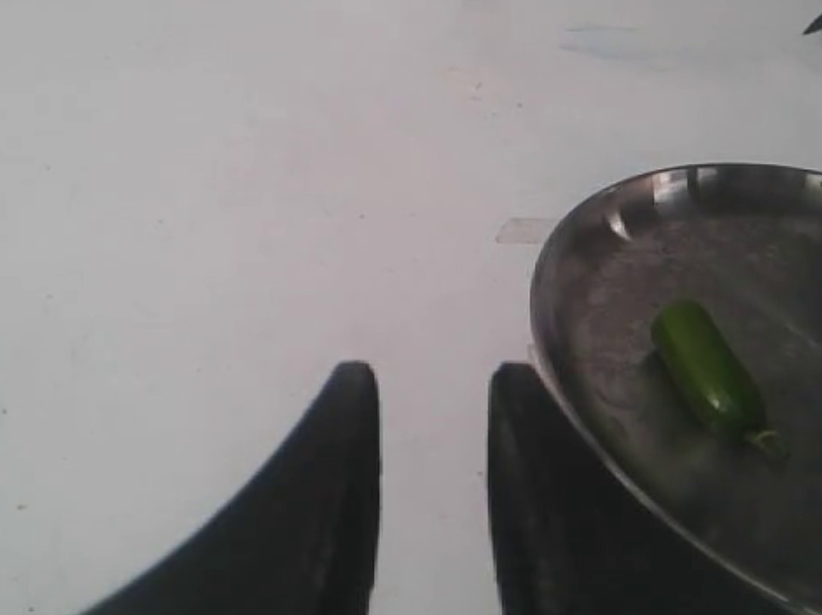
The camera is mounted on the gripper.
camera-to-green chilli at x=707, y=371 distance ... 31.5 centimeters
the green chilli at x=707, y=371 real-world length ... 6.2 centimeters
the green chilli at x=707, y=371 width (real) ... 2.6 centimeters
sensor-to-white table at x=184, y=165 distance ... 44.9 centimeters
